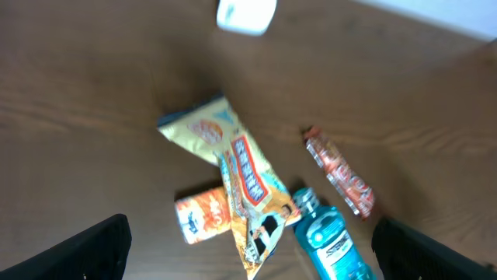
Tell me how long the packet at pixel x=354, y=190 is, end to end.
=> Looks like 16.4 cm.
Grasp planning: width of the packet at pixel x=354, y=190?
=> 4.1 cm, roughly.
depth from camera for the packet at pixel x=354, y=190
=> 39.8 cm, roughly.
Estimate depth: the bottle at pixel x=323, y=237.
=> Estimated at 34.2 cm.
